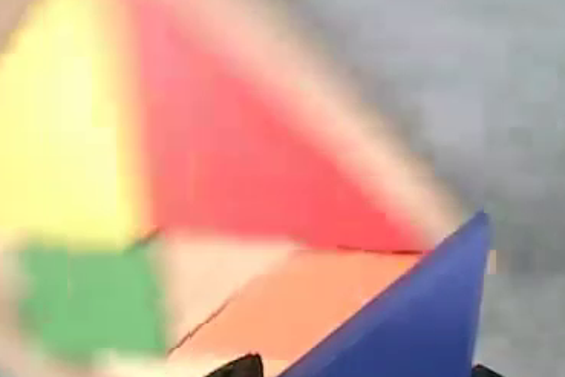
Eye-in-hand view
> If you stood in front of the camera looking at it, would the green square be on your right?
Yes
> To centre the green square in a zoomed-in view, which direction should the image itself be dragged, right or left?
Right
